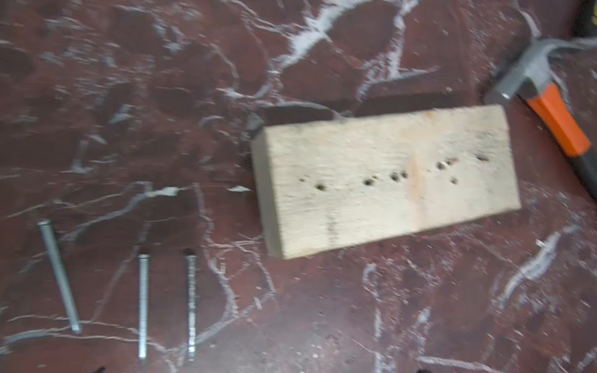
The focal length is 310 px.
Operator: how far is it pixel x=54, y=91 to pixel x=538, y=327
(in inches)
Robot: 17.6 inches
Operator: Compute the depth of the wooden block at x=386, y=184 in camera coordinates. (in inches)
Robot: 8.8 inches
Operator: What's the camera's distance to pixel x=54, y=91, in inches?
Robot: 7.3 inches
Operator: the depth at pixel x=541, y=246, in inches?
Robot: 13.1 inches
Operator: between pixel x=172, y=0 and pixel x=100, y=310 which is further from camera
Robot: pixel x=172, y=0
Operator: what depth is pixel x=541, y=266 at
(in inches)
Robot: 12.9 inches
